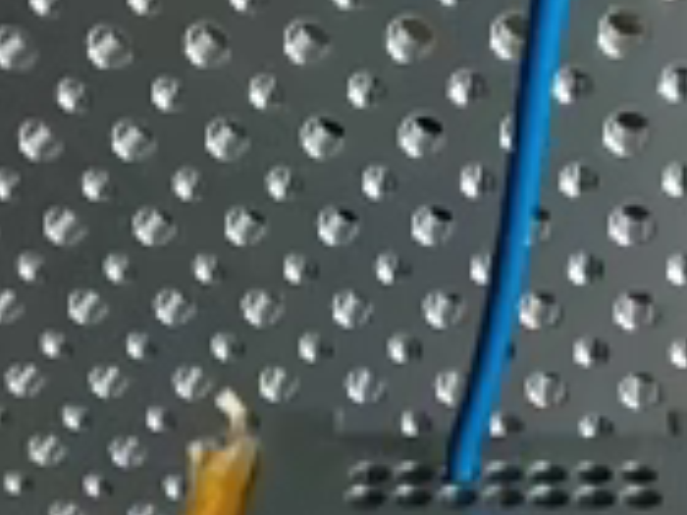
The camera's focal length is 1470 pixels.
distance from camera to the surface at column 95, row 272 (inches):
13
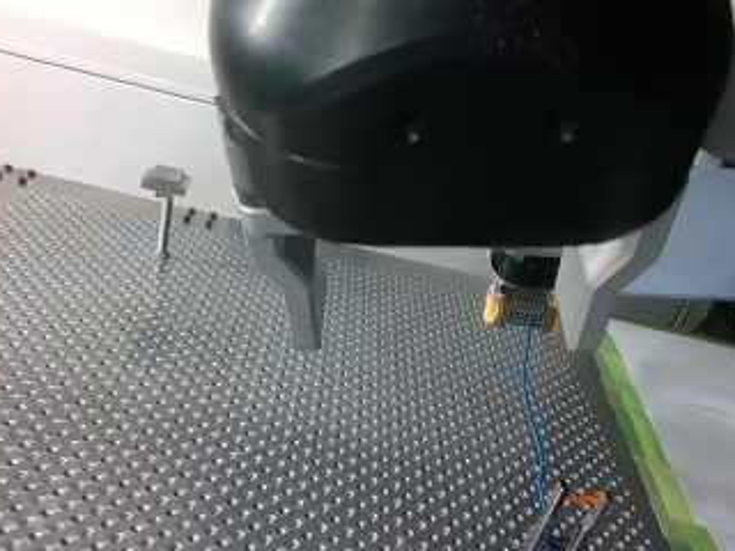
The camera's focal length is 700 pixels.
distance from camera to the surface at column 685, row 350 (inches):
39
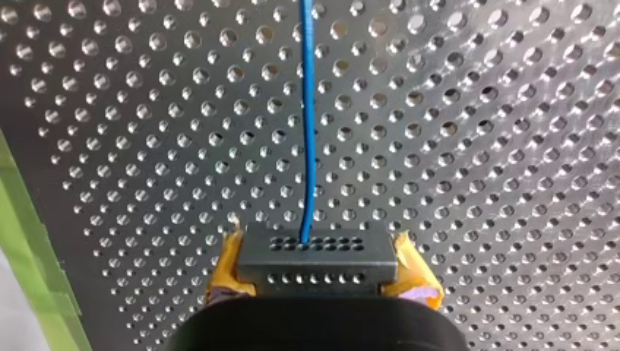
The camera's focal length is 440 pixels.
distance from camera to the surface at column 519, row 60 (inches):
9
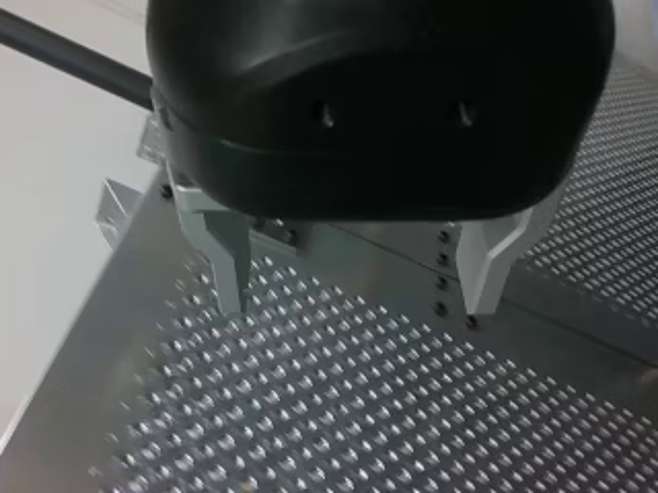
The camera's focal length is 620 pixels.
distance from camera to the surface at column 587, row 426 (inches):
20
